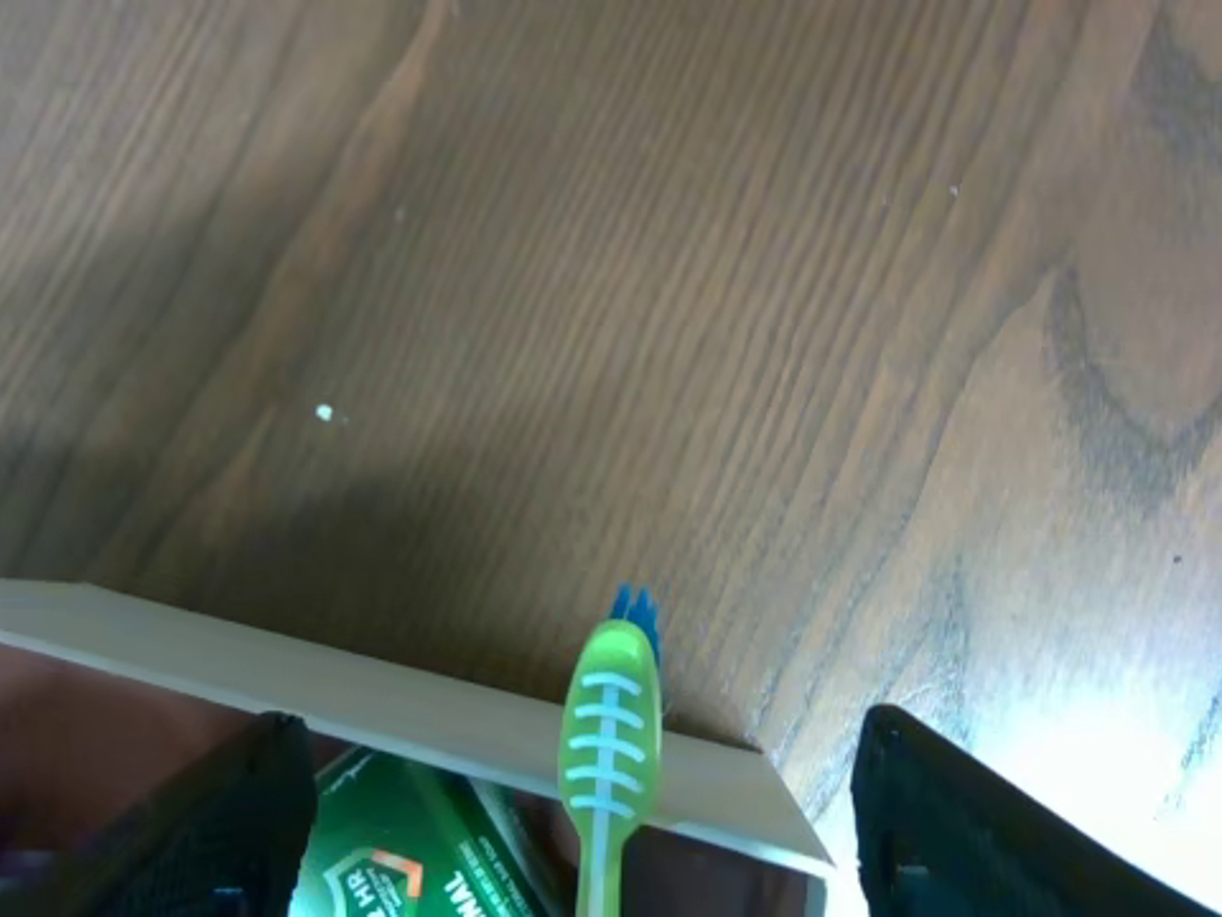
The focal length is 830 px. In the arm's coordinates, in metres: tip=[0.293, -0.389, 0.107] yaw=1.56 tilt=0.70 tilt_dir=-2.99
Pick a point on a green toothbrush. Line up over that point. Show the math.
Green toothbrush: at (614, 696)
Going straight down, the gripper lands at: (559, 748)
Offset right in the picture: about 0.007 m
Offset up in the picture: about 0.006 m
Picture right, in the arm's axes = (cos(yaw), sin(yaw)) = (cos(1.56), sin(1.56)) = (0.011, 1.000)
Picture up, in the arm's axes = (-sin(yaw), cos(yaw)) = (-1.000, 0.011)
Move = offset right * picture right + offset up * picture up = 0.007 * (0.011, 1.000) + 0.006 * (-1.000, 0.011) = (-0.006, 0.007) m
Target = tip + move = (0.293, -0.389) + (-0.006, 0.007) = (0.287, -0.382) m
Length of the move = sqrt((-0.006)^2 + 0.007^2) = 0.009 m
Already lined up (within 0.02 m)? 0.009 < 0.02, so yes
